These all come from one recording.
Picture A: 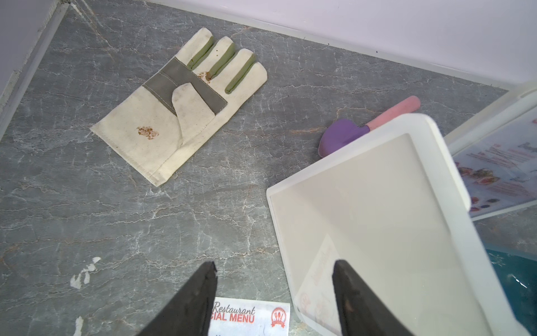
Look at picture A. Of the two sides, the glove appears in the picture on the left.
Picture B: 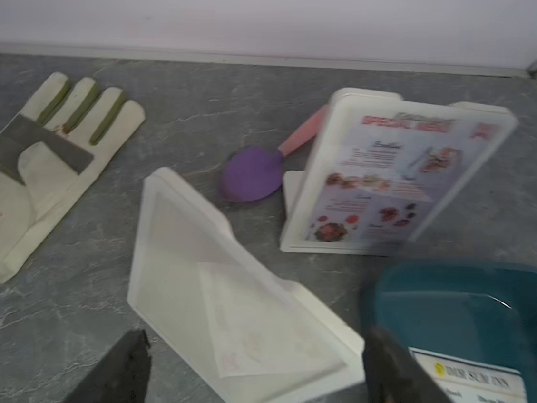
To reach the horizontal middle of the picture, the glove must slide right.
